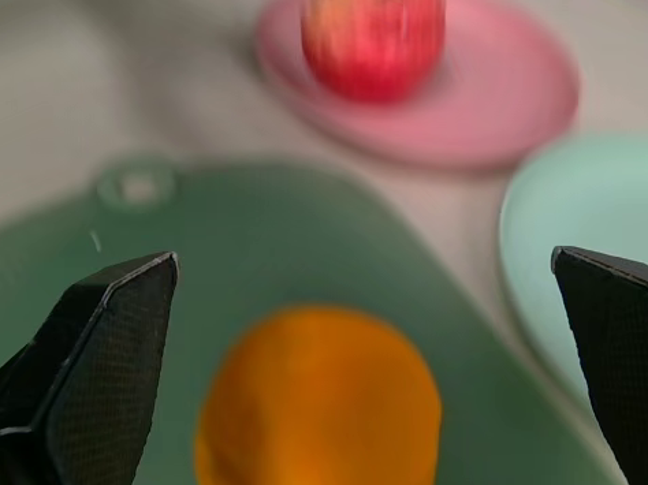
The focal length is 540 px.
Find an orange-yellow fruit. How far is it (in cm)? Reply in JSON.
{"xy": [317, 439], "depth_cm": 14.0}
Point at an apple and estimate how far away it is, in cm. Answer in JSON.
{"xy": [375, 17], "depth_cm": 28.2}
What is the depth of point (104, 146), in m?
0.270
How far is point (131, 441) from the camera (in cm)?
7.8
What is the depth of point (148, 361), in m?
0.086
